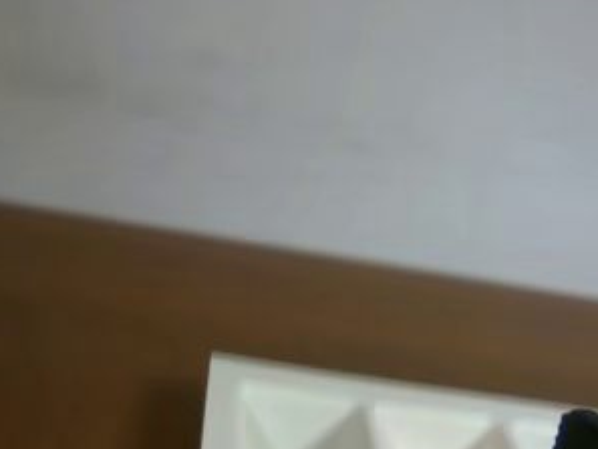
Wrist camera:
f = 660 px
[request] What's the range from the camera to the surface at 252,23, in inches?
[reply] 22.8 in.
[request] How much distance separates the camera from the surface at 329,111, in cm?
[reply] 61.3 cm.
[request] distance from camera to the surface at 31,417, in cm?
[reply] 38.0 cm.
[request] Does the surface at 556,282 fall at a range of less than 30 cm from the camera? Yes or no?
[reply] No.
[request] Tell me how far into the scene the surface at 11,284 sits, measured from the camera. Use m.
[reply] 0.498 m.
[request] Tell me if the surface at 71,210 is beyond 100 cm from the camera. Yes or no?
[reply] No.
